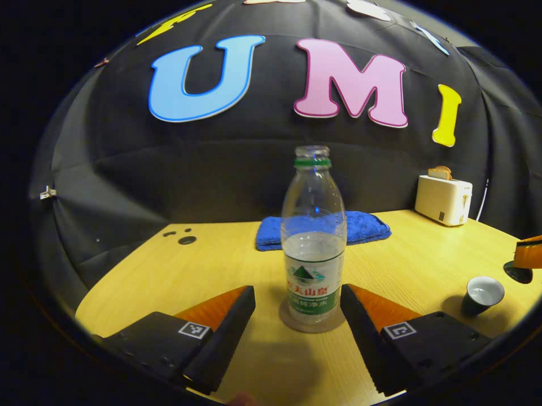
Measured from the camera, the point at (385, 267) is 268 mm away.
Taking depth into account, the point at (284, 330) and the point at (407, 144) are 632 mm apart.
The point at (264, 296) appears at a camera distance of 241 mm.
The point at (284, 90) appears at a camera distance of 352 mm.
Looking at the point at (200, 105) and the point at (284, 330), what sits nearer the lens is the point at (284, 330).
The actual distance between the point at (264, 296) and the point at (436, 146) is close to 760 mm.
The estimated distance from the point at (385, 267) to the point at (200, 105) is 559 mm.
